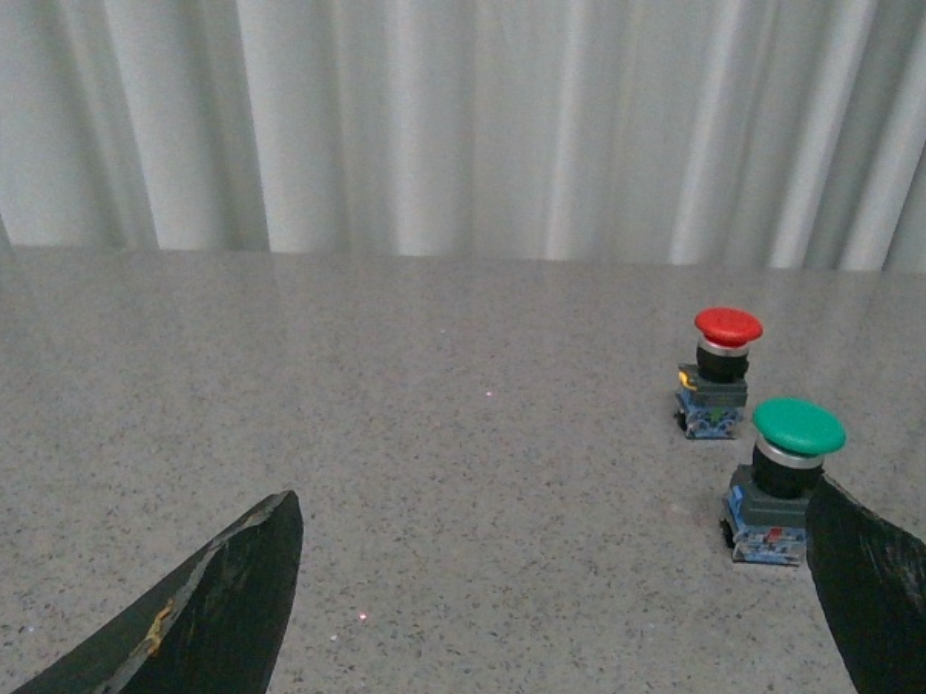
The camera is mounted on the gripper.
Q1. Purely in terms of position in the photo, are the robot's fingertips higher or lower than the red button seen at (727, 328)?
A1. Lower

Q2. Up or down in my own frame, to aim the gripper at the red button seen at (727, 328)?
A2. Down

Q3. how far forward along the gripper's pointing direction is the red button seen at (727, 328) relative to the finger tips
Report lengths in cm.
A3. 24 cm

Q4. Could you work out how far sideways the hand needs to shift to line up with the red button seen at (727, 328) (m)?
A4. 0.13 m to the right

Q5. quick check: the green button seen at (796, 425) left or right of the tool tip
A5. Right

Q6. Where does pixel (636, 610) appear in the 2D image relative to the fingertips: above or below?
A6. Below

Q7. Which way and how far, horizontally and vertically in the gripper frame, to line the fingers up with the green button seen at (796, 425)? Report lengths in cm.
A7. 12 cm to the right and 8 cm down

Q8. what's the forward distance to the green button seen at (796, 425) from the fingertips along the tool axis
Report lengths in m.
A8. 0.14 m

